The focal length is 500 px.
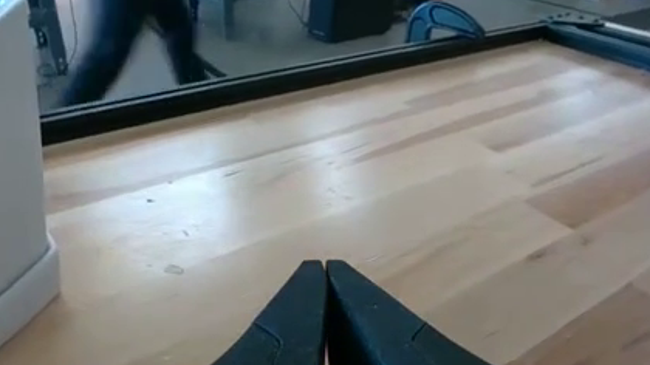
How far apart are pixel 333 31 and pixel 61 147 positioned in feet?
11.041

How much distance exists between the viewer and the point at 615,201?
367mm

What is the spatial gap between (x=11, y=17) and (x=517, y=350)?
268mm

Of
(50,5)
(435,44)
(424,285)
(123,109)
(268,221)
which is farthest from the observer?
(50,5)

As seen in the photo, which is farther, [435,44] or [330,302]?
[435,44]

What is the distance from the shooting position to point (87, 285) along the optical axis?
0.256 m

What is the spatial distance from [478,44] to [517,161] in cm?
29.3

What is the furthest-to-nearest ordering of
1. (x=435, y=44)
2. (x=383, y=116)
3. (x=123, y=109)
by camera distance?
(x=435, y=44)
(x=383, y=116)
(x=123, y=109)

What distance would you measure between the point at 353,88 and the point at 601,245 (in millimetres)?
278

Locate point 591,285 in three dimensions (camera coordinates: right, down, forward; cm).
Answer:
(14.7, 5.7, 28.8)

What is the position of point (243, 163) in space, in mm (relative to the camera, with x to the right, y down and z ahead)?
(-62, -15, 378)

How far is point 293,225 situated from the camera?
1.032 feet

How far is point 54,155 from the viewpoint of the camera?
0.366 meters

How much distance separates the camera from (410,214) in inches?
13.17

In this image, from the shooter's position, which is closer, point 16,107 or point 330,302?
point 330,302

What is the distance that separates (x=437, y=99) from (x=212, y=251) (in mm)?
308

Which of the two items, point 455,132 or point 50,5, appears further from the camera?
point 50,5

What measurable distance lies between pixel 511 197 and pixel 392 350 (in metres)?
0.320

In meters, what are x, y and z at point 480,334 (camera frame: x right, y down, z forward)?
(0.075, 0.075, 0.250)

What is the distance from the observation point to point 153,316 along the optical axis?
0.790 ft

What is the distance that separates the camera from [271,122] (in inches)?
17.27

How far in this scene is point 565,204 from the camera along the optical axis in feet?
1.175

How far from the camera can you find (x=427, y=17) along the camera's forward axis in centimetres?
67.0
